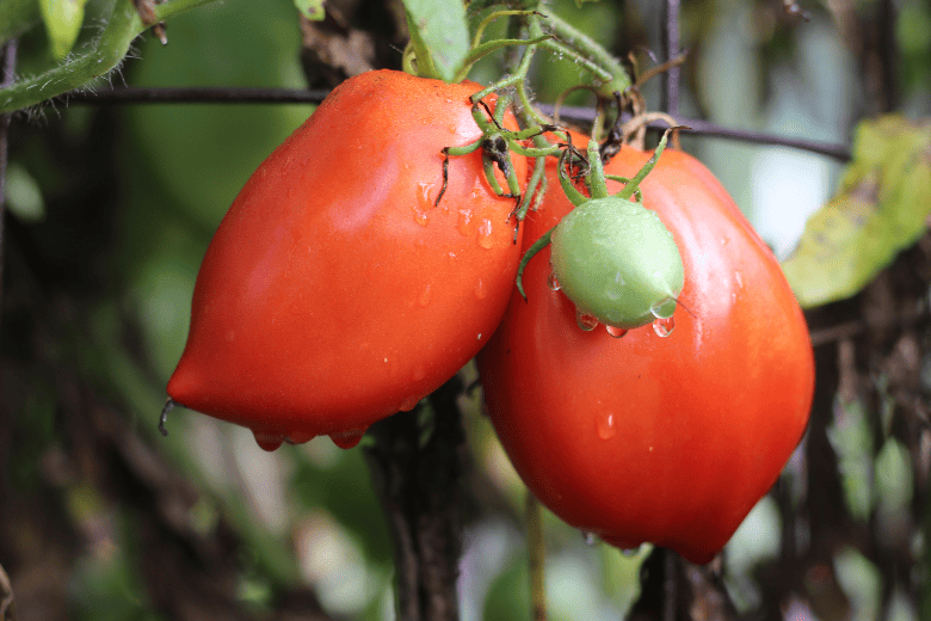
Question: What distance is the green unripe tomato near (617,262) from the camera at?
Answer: 194 millimetres

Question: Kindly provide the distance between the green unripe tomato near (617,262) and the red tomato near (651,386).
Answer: 34 millimetres

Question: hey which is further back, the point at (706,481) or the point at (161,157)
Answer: The point at (161,157)

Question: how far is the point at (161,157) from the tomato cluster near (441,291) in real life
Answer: 147 millimetres

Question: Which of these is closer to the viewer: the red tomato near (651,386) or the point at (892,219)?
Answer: The red tomato near (651,386)

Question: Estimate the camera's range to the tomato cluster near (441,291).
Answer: 205 millimetres

